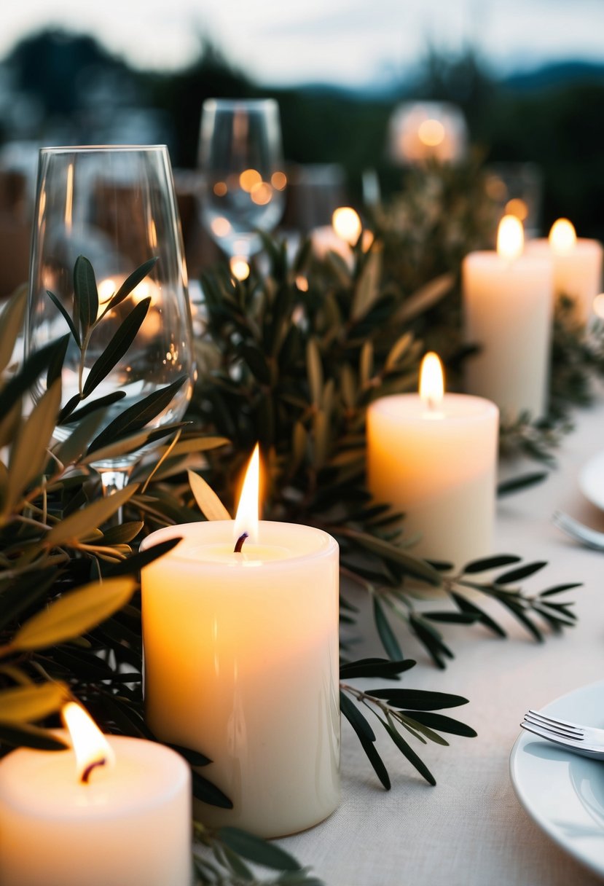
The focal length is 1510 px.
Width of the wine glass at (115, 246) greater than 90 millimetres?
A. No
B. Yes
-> A. No
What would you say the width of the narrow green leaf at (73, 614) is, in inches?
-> 0.5 inches
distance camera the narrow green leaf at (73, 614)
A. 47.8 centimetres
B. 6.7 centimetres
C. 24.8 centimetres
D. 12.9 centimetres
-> A. 47.8 centimetres
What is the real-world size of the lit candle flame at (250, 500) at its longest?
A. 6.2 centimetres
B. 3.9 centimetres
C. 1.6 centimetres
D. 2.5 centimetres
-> B. 3.9 centimetres
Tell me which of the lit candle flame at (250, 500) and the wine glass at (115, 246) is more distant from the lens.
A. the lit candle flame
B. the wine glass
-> B. the wine glass
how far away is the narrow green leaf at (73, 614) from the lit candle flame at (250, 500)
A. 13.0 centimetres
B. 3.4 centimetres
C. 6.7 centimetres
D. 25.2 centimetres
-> A. 13.0 centimetres
